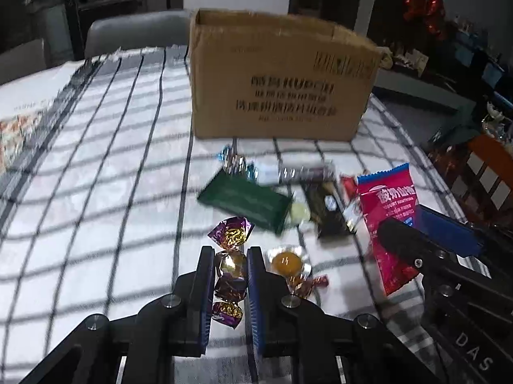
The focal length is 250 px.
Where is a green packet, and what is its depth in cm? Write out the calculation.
Position in the image: (246, 199)
Endpoints: (207, 183), (287, 216)
Size in the image = √((287 − 207)² + (216 − 183)²) = 87 px
Actual size ≈ 9.1 cm
Distance from the camera = focal length × actual size ÷ size in the image = 250 × 9.1 ÷ 87 = 26.1 cm
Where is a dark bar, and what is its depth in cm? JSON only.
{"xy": [329, 211], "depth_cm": 24.5}
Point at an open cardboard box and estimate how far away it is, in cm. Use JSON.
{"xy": [282, 85], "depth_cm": 27.2}
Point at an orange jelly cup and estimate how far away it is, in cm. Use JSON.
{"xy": [286, 262], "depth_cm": 20.9}
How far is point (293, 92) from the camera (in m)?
0.28
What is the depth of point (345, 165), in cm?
31.4
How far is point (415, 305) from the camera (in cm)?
18.5
